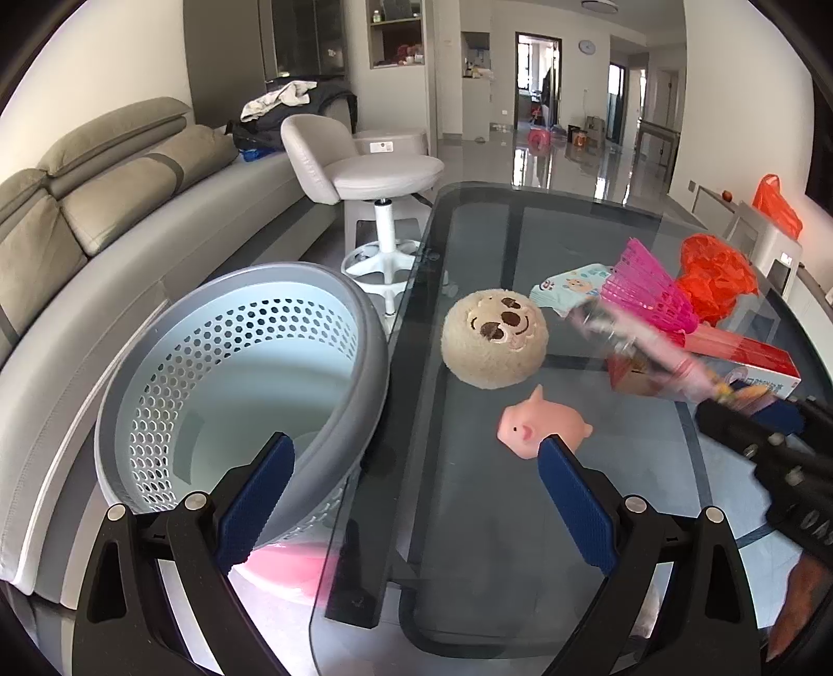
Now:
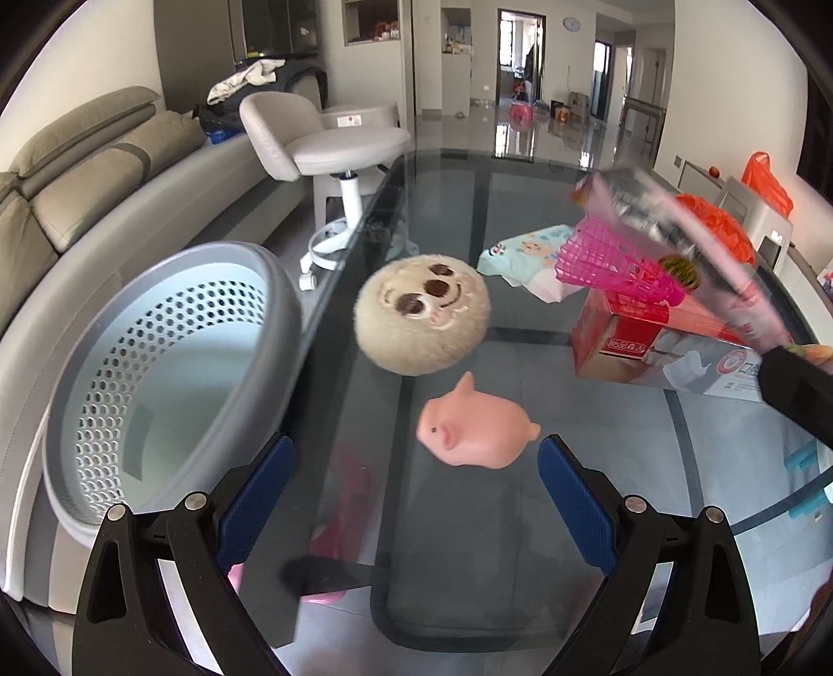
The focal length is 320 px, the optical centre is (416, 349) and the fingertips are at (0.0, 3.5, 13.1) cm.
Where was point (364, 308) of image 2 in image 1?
[454, 333]
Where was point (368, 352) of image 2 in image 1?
[457, 369]
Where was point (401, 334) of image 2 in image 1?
[487, 354]
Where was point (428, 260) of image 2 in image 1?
[498, 294]
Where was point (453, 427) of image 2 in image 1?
[533, 426]
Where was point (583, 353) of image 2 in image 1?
[617, 372]
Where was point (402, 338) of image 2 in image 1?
[489, 357]
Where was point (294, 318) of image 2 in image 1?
[383, 340]
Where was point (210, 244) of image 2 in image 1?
[278, 263]
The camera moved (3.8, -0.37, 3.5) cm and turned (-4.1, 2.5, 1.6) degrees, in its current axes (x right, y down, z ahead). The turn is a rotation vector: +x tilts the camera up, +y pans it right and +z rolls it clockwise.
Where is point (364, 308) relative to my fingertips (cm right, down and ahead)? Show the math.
In image 1: (454, 333)
Lens distortion: small
Without the rotation = (454, 333) rotated by (4.1, -2.5, -1.6) degrees = (439, 309)
Disparity in x = 439 - 364 = 75 px
Pixels from centre = 439 - 416 = 23 px
Depth = (focal length × move right - pixels from centre × move ahead) / disparity = (320 × 3.8 - 23 × 3.5) / 75 = (1216 - 80.5) / 75 = 1135.5 / 75 = 15.1 cm
Right of the camera = (x - centre x) × depth / focal length = (364 - 416) × 15.1 / 320 = -2.5 cm
Down from the camera = (y - centre y) × depth / focal length = (308 - 349) × 15.1 / 320 = -1.9 cm
Offset = (right, down, depth) - fingertips = (-2.5, -1.9, 15.1) - (0.0, 3.5, 13.1) = (-2.5, -5.4, 2.0) cm
Is that point where the fingertips would close? no
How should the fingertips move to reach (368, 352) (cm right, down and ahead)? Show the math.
In image 1: (457, 369)
Lens distortion: small
Without the rotation = (457, 369) rotated by (4.1, -2.5, -1.6) degrees = (443, 345)
Disparity in x = 443 - 368 = 75 px
Pixels from centre = 443 - 416 = 27 px
Depth = (focal length × move right - pixels from centre × move ahead) / disparity = (320 × 3.8 - 27 × 3.5) / 75 = (1216 - 94.5) / 75 = 1121.5 / 75 = 15.0 cm
Right of the camera = (x - centre x) × depth / focal length = (368 - 416) × 15.0 / 320 = -2.2 cm
Down from the camera = (y - centre y) × depth / focal length = (352 - 349) × 15.0 / 320 = 0.1 cm
Offset = (right, down, depth) - fingertips = (-2.2, 0.1, 15.0) - (0.0, 3.5, 13.1) = (-2.2, -3.4, 1.9) cm
Is that point where the fingertips would close? no
